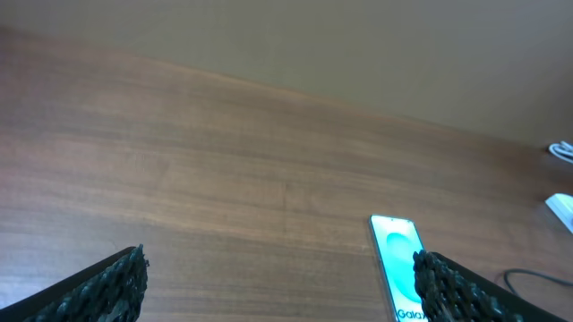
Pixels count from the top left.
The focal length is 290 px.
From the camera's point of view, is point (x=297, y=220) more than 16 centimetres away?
Yes
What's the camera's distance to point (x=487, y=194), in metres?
It's roughly 0.541 metres from the lens.
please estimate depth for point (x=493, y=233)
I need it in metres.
Maybe 0.462 metres.
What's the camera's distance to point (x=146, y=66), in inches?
Depth: 22.1 inches.
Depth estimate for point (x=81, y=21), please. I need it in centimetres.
Around 54.0 centimetres.
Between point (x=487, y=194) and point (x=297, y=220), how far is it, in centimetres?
My estimate is 39.7 centimetres.
